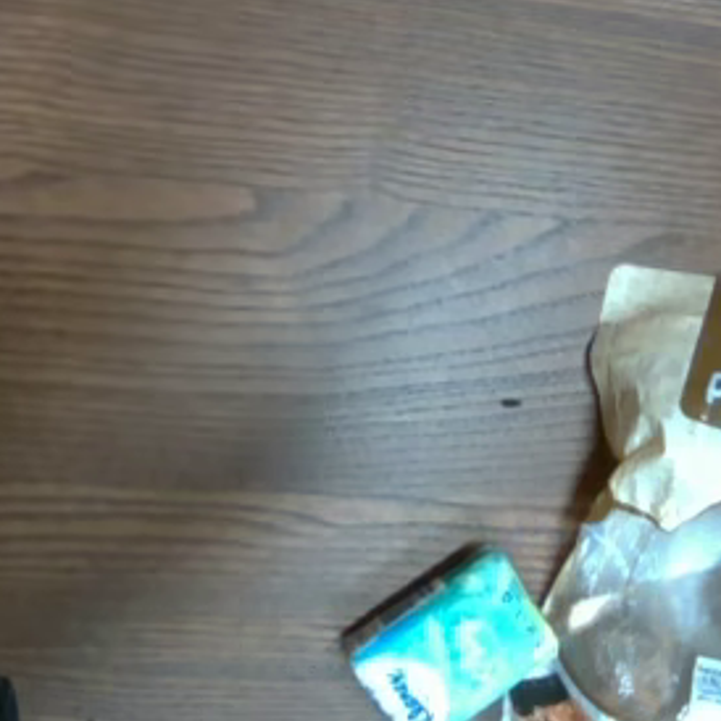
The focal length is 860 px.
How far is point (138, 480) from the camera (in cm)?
34.4
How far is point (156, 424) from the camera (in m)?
0.344
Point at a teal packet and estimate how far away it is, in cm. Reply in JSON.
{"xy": [456, 638], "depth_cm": 34.2}
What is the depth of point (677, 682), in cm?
34.5
